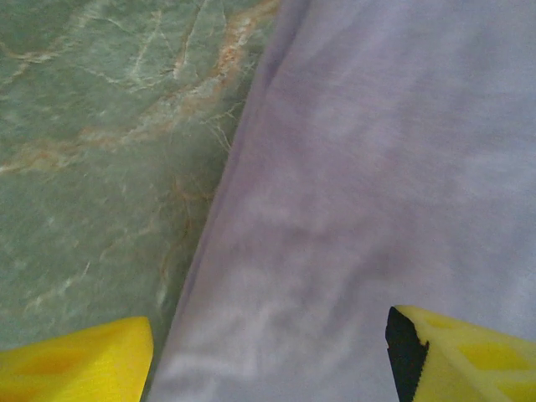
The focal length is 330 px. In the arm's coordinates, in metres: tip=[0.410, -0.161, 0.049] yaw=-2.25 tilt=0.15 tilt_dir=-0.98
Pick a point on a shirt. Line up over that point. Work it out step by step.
Shirt: pixel (377, 184)
Spot straight below the gripper: (264, 264)
Error right in the picture ≈ 0.041 m
Error up in the picture ≈ 0.032 m
Picture right, in the arm's axes = (cos(yaw), sin(yaw)) = (cos(-2.25), sin(-2.25)) = (-0.628, -0.778)
Picture up, in the arm's axes = (-sin(yaw), cos(yaw)) = (0.778, -0.628)
Move = error right × picture right + error up × picture up = 0.041 × (-0.628, -0.778) + 0.032 × (0.778, -0.628) = (-0.001, -0.052) m
Goal = tip + move = (0.410, -0.161) + (-0.001, -0.052) = (0.409, -0.213) m
Length of the move = √((-0.001)² + (-0.052)²) = 0.052 m
Lined up before moving (within 0.02 m)? 0.052 ≥ 0.02, so no
